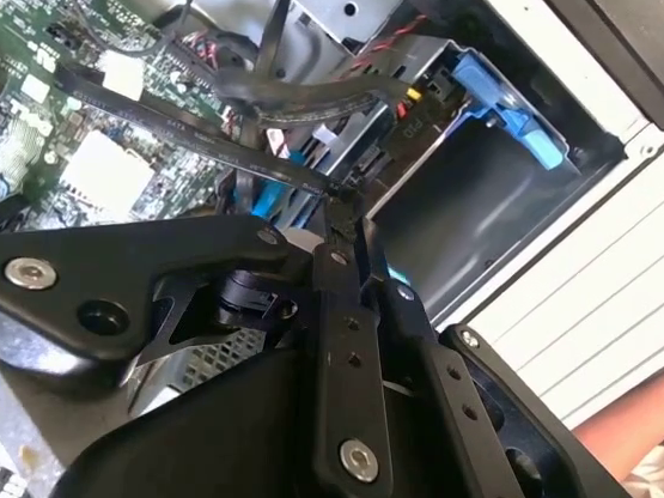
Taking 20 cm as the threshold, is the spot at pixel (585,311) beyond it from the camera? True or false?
true
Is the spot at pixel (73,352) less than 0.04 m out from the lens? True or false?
false
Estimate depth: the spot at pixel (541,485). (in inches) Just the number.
3.6
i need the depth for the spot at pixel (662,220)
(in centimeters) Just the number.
34.7
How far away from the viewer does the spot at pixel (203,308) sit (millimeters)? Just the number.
103
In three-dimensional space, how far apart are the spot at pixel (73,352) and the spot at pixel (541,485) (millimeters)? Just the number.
88
